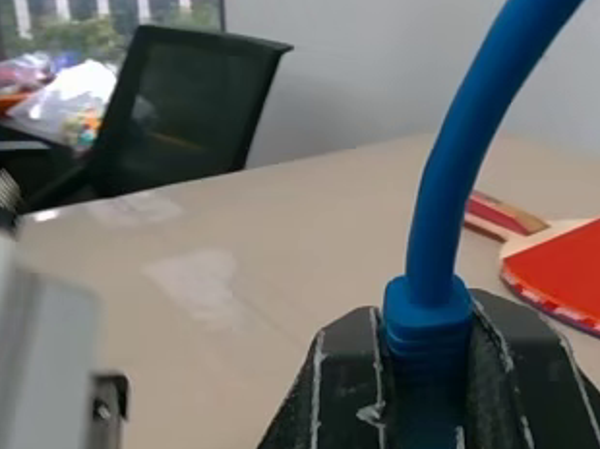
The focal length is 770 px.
Operator: What depth would a depth sensor at the camera report for the surface at (x=490, y=47)? I need it in inches.
Robot: 3 inches
Operator: What depth does the camera see the surface at (x=463, y=409) at? I need it in inches.
Robot: 4 inches
Operator: Camera-to-surface at (x=492, y=35) range? I need it in inches.
Robot: 3 inches
Operator: Work out whether the surface at (x=548, y=343) or the surface at (x=537, y=225) is the more distant one.
Robot: the surface at (x=537, y=225)
Operator: Now find how far the surface at (x=537, y=225) is from the surface at (x=492, y=35). I need it in inches.
Robot: 19 inches
Operator: is the surface at (x=124, y=64) nearer to camera compared to the surface at (x=490, y=219)
Answer yes or no.
Robot: no
